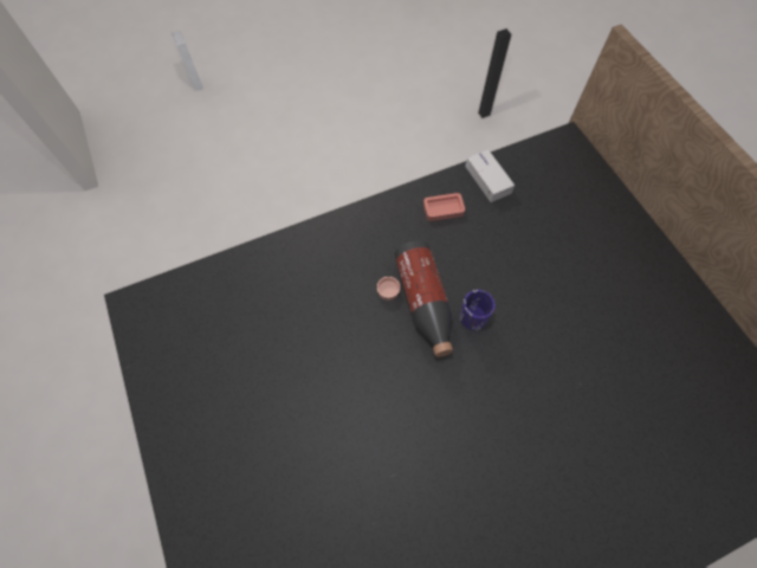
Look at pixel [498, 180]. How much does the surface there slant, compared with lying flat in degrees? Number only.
0

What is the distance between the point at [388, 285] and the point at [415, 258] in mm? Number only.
79

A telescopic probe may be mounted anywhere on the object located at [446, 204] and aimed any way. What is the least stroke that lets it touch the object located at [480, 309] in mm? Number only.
186

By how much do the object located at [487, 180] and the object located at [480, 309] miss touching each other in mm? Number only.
226

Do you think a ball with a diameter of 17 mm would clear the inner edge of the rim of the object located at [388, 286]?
Yes.

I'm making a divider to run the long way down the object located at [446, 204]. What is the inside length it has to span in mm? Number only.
63

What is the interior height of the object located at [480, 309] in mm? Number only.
59

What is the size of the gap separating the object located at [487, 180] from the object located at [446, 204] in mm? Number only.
52

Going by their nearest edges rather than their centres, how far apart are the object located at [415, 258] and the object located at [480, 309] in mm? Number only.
19

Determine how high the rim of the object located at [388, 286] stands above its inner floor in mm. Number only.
12

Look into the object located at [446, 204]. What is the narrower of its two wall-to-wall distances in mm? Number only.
33

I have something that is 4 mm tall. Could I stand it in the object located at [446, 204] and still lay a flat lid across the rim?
Yes.

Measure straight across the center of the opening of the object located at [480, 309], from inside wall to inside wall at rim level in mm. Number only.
46

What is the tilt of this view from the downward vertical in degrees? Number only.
26

